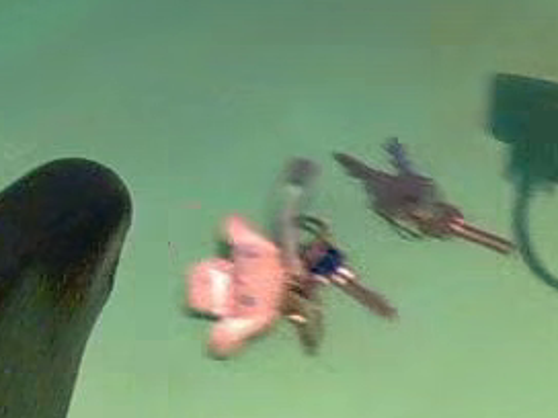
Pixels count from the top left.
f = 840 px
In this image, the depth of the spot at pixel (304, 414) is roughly 29.0 cm.
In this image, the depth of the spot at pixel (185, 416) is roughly 28.7 cm.
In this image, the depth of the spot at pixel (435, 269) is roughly 33.0 cm.
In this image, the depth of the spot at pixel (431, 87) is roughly 39.7 cm.
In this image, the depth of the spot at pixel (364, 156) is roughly 36.5 cm.
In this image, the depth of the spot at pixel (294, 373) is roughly 29.9 cm.
